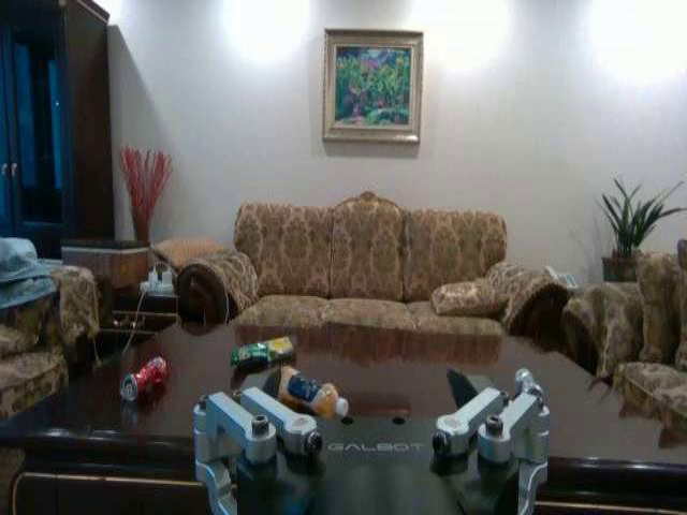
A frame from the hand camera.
**Question:** From where this photo was taken, how far away is the red can seen at (x=143, y=378)?
[A] 2.8 m [B] 0.6 m [C] 1.7 m [D] 1.0 m
**Answer:** D

**Question:** Which would the camera see as farther away: the surface at (x=91, y=320) or the surface at (x=118, y=58)?
[A] the surface at (x=118, y=58) [B] the surface at (x=91, y=320)
**Answer:** A

**Question:** distance from camera to the surface at (x=377, y=261)?
[A] 1.3 m [B] 0.3 m [C] 2.6 m [D] 0.7 m
**Answer:** C

**Question:** Compute the depth of the surface at (x=531, y=84) in camera coordinates.
[A] 2.8 m [B] 2.0 m
**Answer:** A

**Question:** Report the depth value at the surface at (x=566, y=226).
[A] 5.9 m [B] 1.4 m [C] 2.8 m
**Answer:** C

